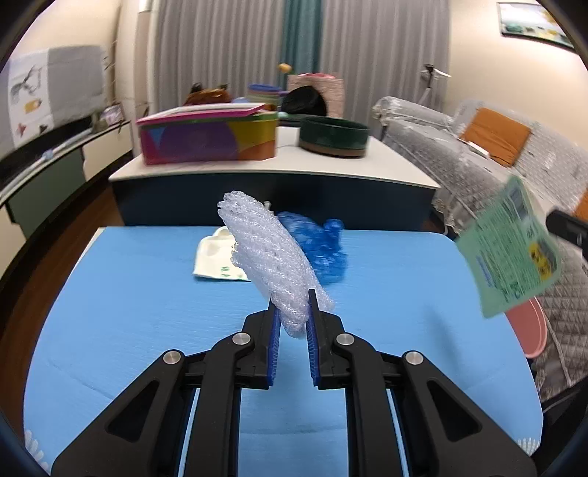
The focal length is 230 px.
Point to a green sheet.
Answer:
(509, 253)

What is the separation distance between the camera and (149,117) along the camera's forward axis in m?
0.28

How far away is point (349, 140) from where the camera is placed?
0.36 meters

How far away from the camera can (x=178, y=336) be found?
0.20 m

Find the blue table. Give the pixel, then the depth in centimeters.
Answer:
(147,312), 21.8 centimeters

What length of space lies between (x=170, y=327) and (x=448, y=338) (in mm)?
333

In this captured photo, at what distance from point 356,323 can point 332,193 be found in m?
0.19

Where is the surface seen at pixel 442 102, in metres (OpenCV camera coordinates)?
(1.568, -1.443, 1.681)

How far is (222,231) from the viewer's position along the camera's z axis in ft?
1.09

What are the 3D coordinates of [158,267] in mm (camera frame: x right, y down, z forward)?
(-192, 40, 276)

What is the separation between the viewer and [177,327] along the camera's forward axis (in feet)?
0.70

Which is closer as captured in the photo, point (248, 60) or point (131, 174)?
point (131, 174)

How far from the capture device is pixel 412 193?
1.125ft

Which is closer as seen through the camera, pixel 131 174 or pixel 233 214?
pixel 233 214

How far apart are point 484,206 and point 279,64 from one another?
1.90 metres

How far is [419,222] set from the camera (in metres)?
0.38

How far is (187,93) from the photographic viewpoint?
1615 millimetres

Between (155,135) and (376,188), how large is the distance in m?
0.37

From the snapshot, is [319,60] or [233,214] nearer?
[233,214]
